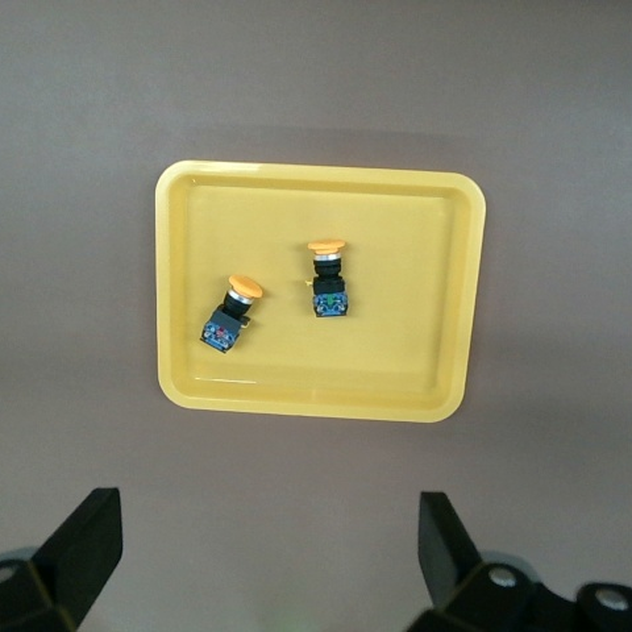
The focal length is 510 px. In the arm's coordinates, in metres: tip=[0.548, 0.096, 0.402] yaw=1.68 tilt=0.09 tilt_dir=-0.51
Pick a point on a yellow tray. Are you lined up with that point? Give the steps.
Yellow tray: pixel (387, 361)
Where the gripper would land: (314, 307)
Error right in the image: about 0.081 m
Error up in the image: about -0.066 m
Image right, in the arm's axes = (cos(yaw), sin(yaw)) = (cos(1.68), sin(1.68)) = (-0.109, 0.994)
Image up, in the arm's axes = (-sin(yaw), cos(yaw)) = (-0.994, -0.109)
Move = error right * image right + error up * image up = 0.081 * (-0.109, 0.994) + (-0.066) * (-0.994, -0.109) = (0.057, 0.088) m
Target = tip + move = (0.548, 0.096) + (0.057, 0.088) = (0.605, 0.184) m
Length of the move = sqrt(0.057^2 + 0.088^2) = 0.105 m
Lined up (within 0.02 m)? 0.105 >= 0.02, so no
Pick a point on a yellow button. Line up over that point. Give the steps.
Yellow button: pixel (244, 286)
Where the gripper would land: (314, 307)
Error right in the image: about -0.072 m
Error up in the image: about 0.023 m
Image right, in the arm's axes = (cos(yaw), sin(yaw)) = (cos(1.68), sin(1.68)) = (-0.109, 0.994)
Image up, in the arm's axes = (-sin(yaw), cos(yaw)) = (-0.994, -0.109)
Move = error right * image right + error up * image up = -0.072 * (-0.109, 0.994) + 0.023 * (-0.994, -0.109) = (-0.015, -0.074) m
Target = tip + move = (0.548, 0.096) + (-0.015, -0.074) = (0.533, 0.022) m
Length of the move = sqrt((-0.015)^2 + (-0.074)^2) = 0.076 m
Already lined up (within 0.02 m)? 0.076 >= 0.02, so no
